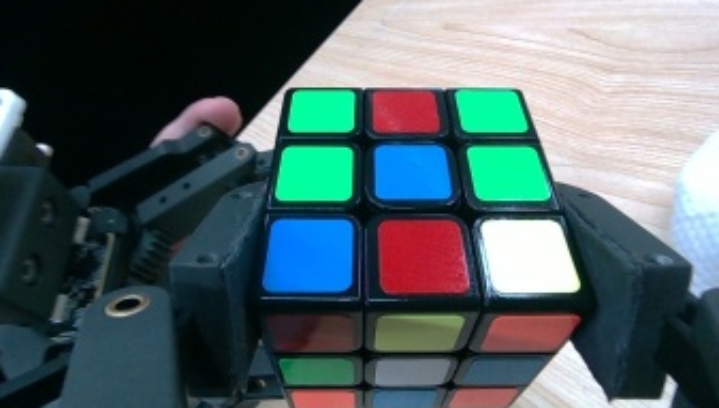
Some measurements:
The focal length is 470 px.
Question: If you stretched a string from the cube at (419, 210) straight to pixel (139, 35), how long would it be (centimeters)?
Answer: About 96.6 cm.

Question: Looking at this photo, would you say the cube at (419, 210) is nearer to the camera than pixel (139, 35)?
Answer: yes

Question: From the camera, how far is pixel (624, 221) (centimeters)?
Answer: Estimated at 8.2 cm.

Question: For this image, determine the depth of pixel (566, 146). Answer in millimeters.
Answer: 245 mm or so.

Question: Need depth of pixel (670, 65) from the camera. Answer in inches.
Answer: It's about 9.3 in away.

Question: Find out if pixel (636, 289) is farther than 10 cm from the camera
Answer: no

